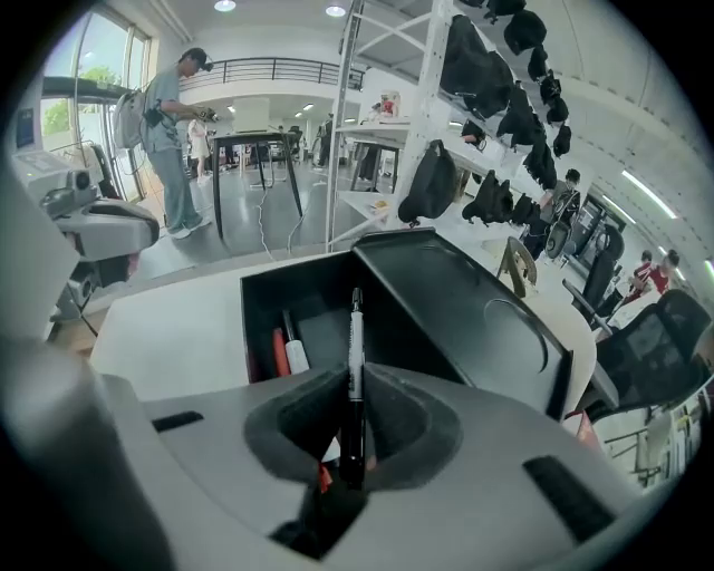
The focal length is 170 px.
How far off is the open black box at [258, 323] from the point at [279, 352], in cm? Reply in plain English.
My estimate is 3.9 cm.
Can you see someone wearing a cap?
Yes, a person standing on the left is wearing a dark cap.
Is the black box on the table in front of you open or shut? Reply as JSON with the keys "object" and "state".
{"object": "black box", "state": "open"}
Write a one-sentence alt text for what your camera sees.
A wide-angle view from a robot gripper shows a marker between its jaws above a table, with shelving and people in a bright workspace behind.
